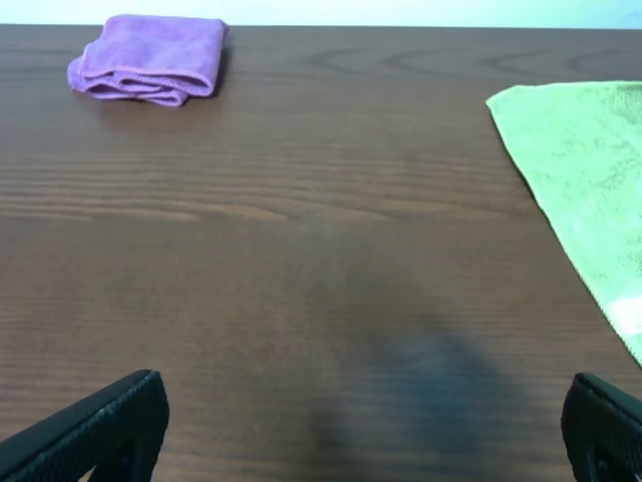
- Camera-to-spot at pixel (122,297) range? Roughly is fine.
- approximately 276 mm
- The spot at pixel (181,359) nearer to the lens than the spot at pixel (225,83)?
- yep
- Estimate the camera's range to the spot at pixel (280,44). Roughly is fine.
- approximately 517 mm
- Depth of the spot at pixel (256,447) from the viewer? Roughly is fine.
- approximately 210 mm
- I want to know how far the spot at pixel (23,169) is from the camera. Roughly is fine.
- approximately 370 mm
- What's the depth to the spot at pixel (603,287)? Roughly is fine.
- approximately 258 mm
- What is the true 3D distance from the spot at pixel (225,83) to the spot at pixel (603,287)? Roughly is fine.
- approximately 390 mm
